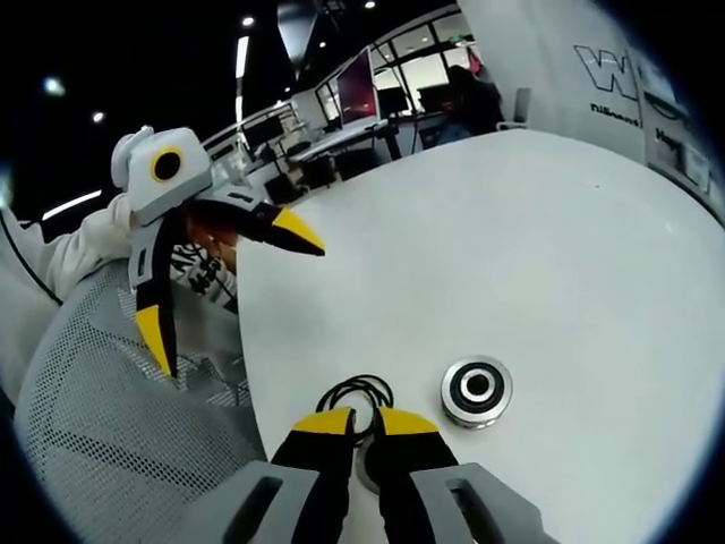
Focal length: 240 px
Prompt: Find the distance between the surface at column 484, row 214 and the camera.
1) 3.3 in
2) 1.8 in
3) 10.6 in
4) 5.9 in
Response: 3) 10.6 in

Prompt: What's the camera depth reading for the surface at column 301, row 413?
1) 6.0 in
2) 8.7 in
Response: 1) 6.0 in

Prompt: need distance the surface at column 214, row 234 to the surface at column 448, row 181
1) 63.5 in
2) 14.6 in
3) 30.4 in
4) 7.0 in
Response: 2) 14.6 in

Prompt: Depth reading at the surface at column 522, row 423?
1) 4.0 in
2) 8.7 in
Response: 1) 4.0 in

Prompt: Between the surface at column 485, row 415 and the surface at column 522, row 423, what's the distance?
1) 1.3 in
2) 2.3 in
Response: 1) 1.3 in

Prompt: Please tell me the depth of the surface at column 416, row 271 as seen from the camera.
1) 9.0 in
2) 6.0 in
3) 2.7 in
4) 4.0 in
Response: 1) 9.0 in

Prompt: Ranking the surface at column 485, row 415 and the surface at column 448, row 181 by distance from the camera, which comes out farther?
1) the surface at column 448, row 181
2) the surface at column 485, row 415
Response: 1) the surface at column 448, row 181

